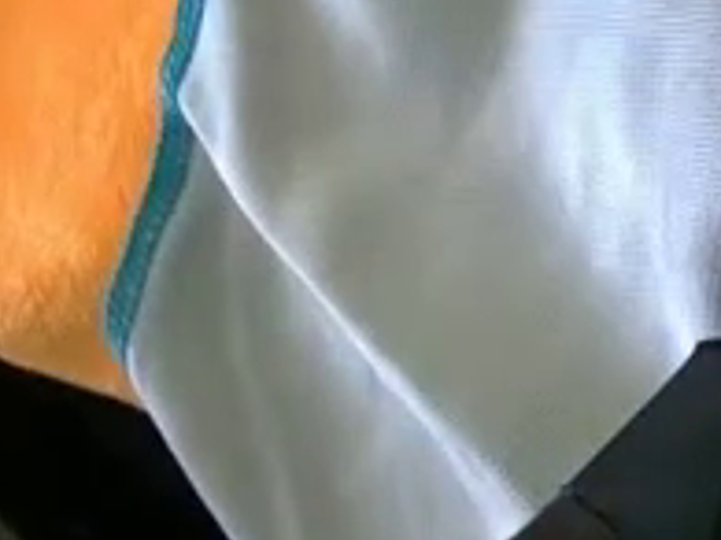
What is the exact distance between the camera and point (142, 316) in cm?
21.2

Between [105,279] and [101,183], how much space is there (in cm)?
1.7

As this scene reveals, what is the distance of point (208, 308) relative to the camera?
20.8cm

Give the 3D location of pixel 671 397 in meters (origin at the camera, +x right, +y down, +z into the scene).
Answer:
(0.023, 0.010, 0.088)

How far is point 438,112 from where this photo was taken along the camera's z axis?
0.156 metres

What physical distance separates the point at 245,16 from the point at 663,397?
0.096 metres

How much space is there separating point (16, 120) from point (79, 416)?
7.9 centimetres

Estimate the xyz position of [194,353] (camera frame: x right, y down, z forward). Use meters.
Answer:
(-0.025, 0.013, 0.209)

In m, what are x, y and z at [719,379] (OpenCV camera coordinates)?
(0.028, 0.009, 0.092)

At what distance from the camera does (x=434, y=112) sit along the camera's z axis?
15.6 cm

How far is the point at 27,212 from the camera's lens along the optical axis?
0.758 feet

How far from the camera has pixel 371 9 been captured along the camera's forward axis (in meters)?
0.156

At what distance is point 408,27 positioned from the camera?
154 mm

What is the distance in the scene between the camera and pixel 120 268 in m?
0.216

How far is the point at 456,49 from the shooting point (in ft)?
0.498
